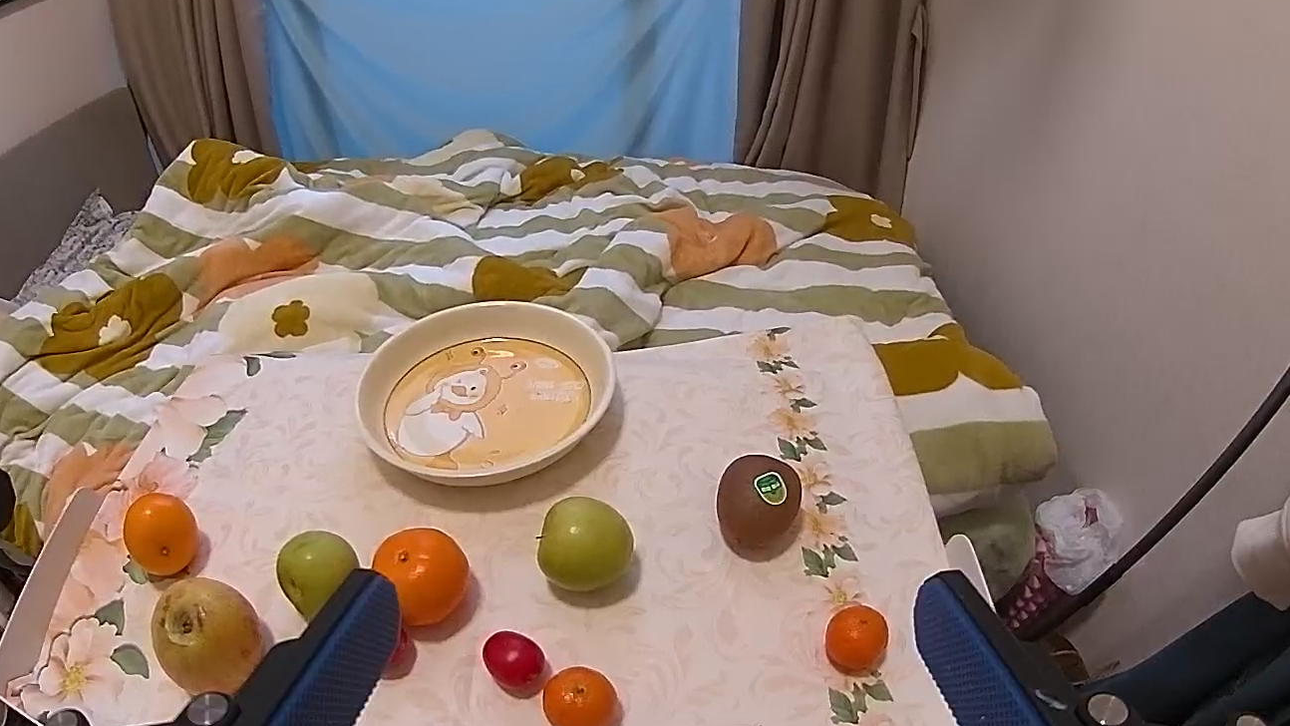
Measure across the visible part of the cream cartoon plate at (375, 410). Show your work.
Actual span ≈ 19.9 cm
Edges: (359, 419), (616, 367)
Span in pixels = √((616 - 359)² + (419 - 367)²) = 262 px
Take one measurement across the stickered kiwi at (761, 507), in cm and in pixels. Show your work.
Actual span ≈ 5.3 cm
Edges: (716, 507), (801, 507)
Span in pixels = 801 - 716 = 85 px
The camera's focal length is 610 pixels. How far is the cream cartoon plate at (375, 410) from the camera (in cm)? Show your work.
Depth = focal length · actual span / span in pixels = 610 · 19.9 / 262 = 46.3 cm
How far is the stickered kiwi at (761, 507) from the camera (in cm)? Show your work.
Depth = focal length · actual span / span in pixels = 610 · 5.3 / 85 = 38.0 cm
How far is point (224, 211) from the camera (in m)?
0.968
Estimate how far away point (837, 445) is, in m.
0.449
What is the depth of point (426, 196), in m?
1.118
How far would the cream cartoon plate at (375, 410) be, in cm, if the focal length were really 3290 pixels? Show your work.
Depth = focal length · actual span / span in pixels = 3290 · 19.9 / 262 = 249.9 cm
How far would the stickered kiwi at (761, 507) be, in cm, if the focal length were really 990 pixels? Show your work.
Depth = focal length · actual span / span in pixels = 990 · 5.3 / 85 = 61.7 cm
